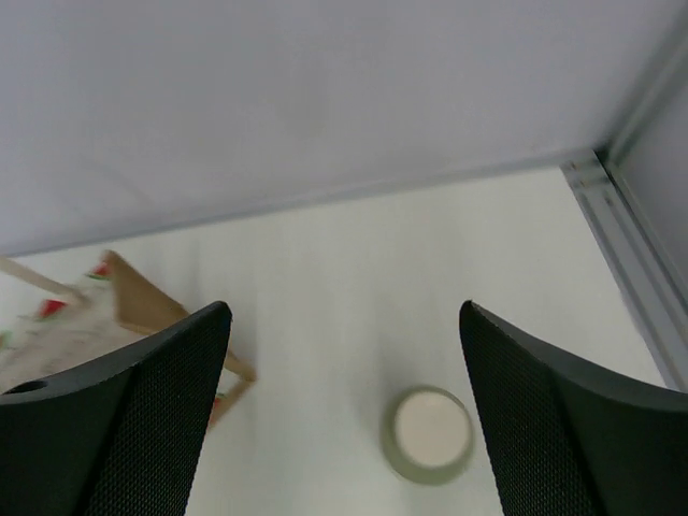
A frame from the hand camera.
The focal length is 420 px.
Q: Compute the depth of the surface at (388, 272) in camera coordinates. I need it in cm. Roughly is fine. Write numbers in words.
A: fifty-one centimetres
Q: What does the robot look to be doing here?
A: It seems to be positioning its open gripper over a white surface, possibly to pick up the round pale object.
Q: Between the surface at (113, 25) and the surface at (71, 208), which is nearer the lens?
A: the surface at (113, 25)
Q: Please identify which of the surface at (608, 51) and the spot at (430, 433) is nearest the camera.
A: the spot at (430, 433)
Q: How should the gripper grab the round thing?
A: Center the jaws over it, close gently on its sides.
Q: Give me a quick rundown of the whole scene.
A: Two black gripper fingers reach in from the bottom over a white surface, with a round object with a pale top and grey-green rim near the right finger. On the left is a brown cardboard box, partly hidden by the left finger, with some red and green bits showing around it. Plain light grey panels and a metal-looking rail border the surface at the back and right.
